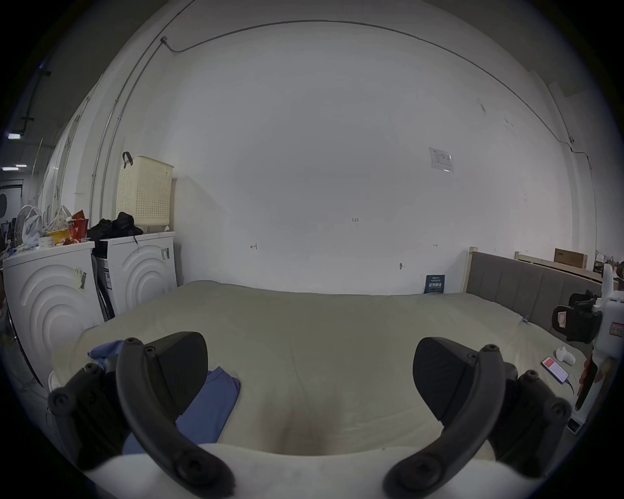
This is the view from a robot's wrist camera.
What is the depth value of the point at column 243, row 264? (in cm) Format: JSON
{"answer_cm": 117.9}

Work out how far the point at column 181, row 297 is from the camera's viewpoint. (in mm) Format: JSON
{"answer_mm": 832}

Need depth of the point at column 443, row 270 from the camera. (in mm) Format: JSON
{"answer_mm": 1132}

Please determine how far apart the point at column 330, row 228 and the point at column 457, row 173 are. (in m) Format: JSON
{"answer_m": 1.093}

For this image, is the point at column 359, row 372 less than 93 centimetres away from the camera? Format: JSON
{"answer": true}

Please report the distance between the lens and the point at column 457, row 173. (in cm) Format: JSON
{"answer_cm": 104.1}

